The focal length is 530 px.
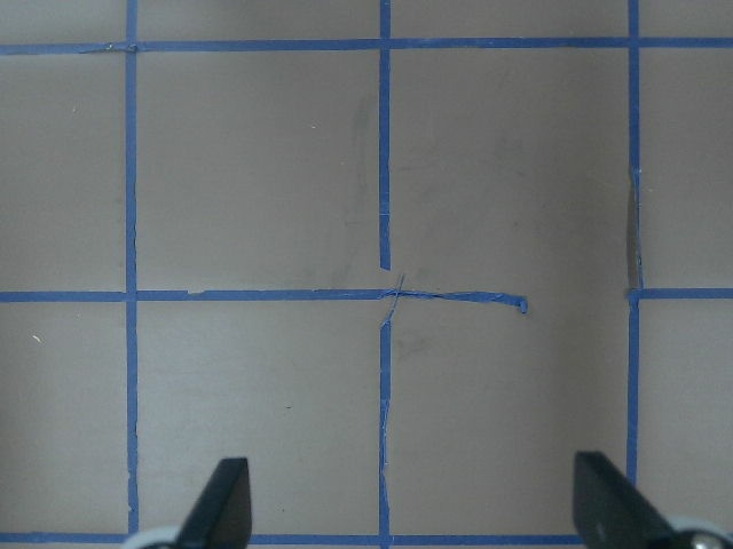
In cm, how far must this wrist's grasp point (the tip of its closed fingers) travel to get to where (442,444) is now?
37.9

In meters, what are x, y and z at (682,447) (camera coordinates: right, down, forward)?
(0.304, 0.169, 0.515)

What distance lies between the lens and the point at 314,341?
1.697ft

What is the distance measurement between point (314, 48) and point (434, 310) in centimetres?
27.6

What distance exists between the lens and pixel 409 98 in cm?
50.9

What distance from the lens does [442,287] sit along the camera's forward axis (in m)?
0.514

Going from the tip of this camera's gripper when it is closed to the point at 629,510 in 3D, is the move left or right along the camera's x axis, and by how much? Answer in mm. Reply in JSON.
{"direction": "right", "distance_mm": 45}

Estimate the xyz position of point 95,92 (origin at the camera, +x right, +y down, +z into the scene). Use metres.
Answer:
(-0.262, -0.175, 0.509)

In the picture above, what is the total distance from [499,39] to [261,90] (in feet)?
0.762

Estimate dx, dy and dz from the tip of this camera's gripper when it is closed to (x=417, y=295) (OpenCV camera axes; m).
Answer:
(0.035, -0.037, 0.355)

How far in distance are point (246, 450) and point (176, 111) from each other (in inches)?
13.20

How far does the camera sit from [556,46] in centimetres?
50.6

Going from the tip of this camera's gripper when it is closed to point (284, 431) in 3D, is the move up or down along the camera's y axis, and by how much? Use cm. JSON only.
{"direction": "down", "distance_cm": 9.6}

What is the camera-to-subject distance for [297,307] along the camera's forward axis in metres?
0.516

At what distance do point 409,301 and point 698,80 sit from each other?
0.347 meters

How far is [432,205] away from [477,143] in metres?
0.073

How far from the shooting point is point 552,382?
515 millimetres

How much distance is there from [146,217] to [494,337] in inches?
14.00

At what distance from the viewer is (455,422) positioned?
1.697 feet

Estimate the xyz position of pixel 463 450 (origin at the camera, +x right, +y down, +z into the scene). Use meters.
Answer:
(0.092, 0.171, 0.518)

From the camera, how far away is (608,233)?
51.1 centimetres

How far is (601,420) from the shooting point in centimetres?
51.6
